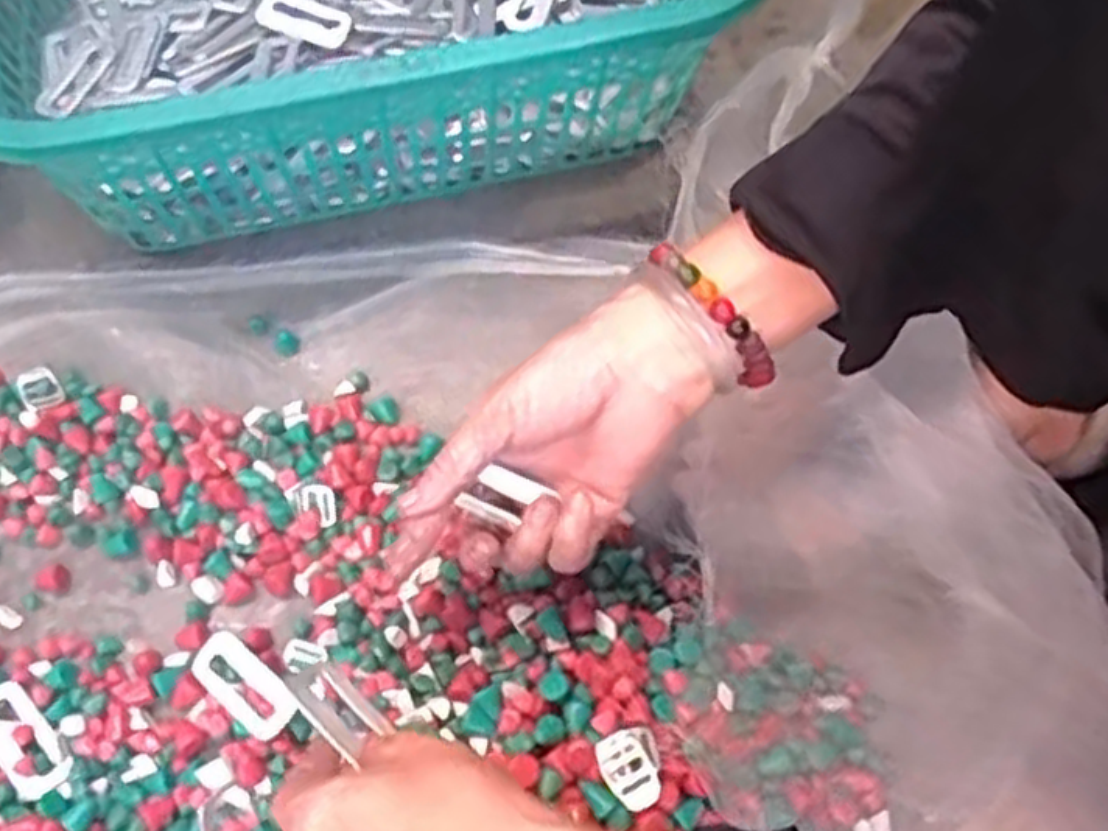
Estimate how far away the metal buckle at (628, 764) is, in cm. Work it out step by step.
Edges: (633, 727), (633, 813)
Real size ≈ 3.9 cm
Size in pixels = 813 − 727 = 86 px
Focal length ≈ 1060 px
Distance from the camera = focal length × real size / size in pixels = 1060 × 3.9 / 86 = 48.1 cm
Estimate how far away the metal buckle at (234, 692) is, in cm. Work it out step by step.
Edges: (203, 645), (285, 726)
Real size ≈ 5.7 cm
Size in pixels = √((285 − 203)² + (726 − 645)²) = 115 px
Distance from the camera = focal length × real size / size in pixels = 1060 × 5.7 / 115 = 52.5 cm
